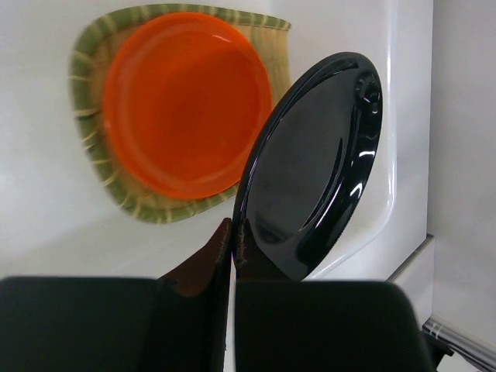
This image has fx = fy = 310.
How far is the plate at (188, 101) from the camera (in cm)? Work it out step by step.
Real size ≈ 14.5 cm
Opposite edges: (146, 185), (221, 20)
Size in the image = √((221 - 146)² + (185 - 20)²) = 181 px
Distance from the camera = focal length × real size / size in the image = 310 × 14.5 / 181 = 24.8 cm
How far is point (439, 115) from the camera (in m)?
0.598
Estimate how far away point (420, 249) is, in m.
0.704
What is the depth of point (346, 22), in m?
0.257
